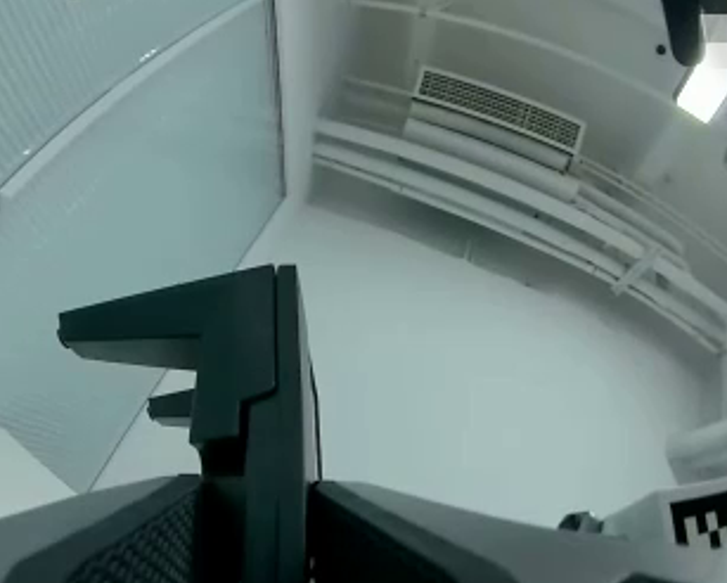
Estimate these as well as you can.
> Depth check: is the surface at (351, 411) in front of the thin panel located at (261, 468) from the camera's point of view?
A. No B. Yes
A
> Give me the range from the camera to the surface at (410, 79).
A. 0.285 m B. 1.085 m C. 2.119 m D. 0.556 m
C
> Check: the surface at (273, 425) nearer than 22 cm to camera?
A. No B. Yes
B
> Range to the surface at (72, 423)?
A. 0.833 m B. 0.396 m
A
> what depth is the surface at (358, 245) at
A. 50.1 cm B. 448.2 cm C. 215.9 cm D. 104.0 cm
C
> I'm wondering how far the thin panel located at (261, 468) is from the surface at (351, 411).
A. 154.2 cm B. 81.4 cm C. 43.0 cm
A
